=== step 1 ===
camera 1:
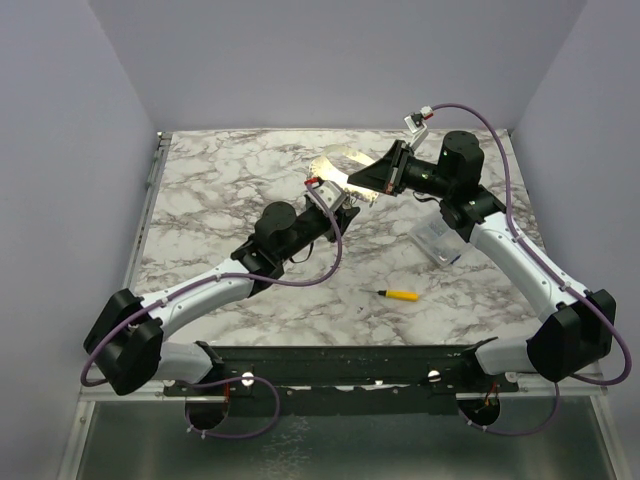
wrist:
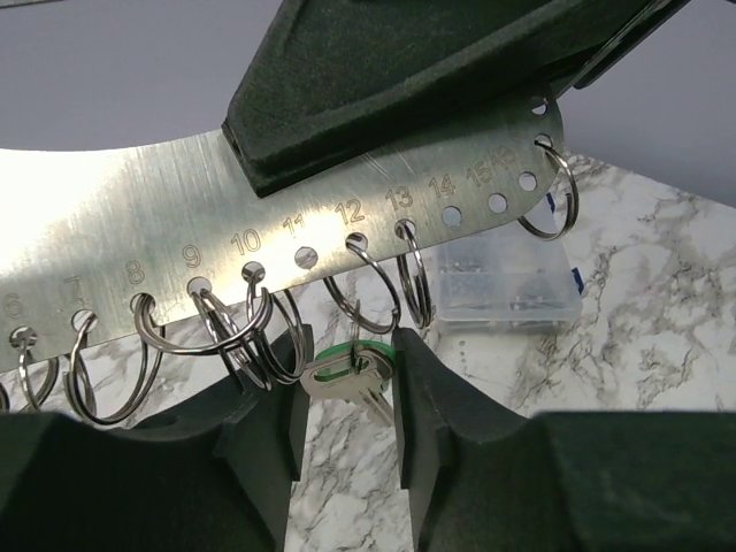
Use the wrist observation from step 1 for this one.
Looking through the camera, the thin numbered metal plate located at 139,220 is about 8.2cm away.
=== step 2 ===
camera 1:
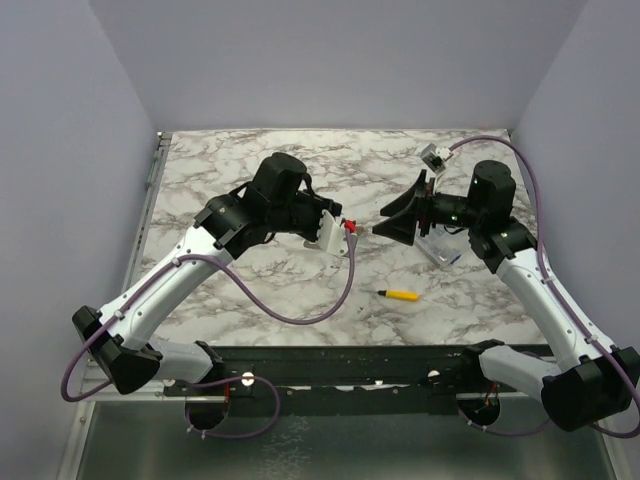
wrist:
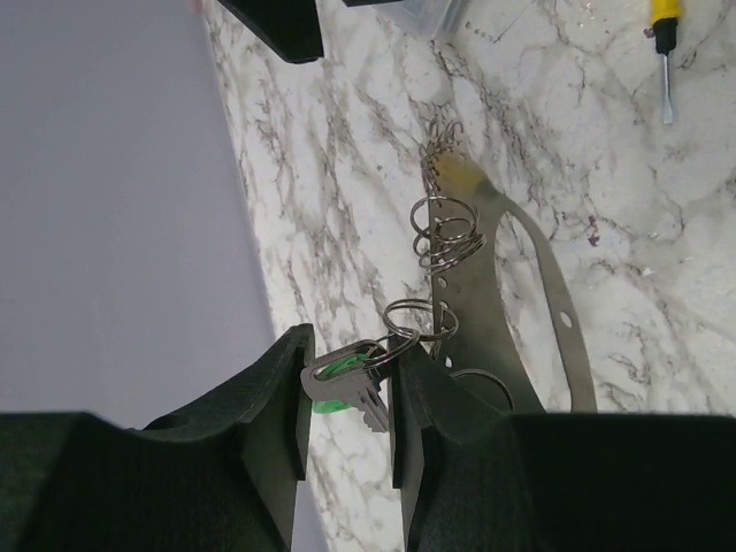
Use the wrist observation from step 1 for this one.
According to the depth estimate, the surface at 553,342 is 44.1cm from the camera.
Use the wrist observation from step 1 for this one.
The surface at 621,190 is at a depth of 58.3cm.
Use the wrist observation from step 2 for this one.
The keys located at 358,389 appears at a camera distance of 12.3cm.
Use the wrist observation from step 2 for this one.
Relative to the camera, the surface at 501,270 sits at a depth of 42.8cm.
